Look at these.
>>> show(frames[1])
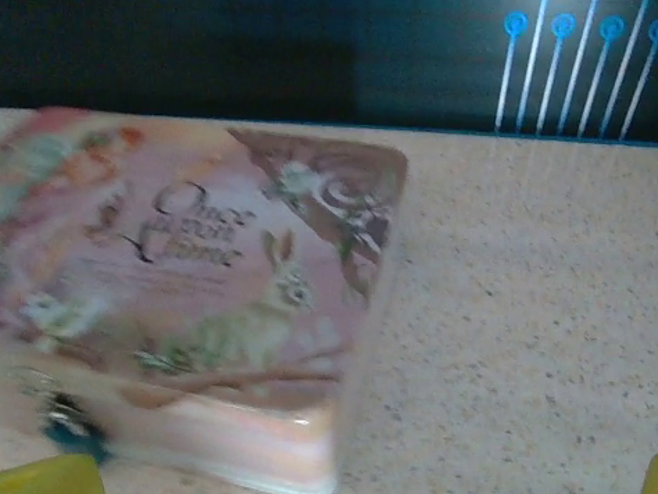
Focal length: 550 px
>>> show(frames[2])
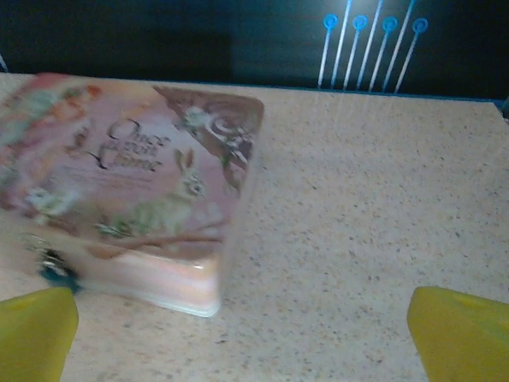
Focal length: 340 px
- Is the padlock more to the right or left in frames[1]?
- left
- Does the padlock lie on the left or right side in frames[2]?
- left
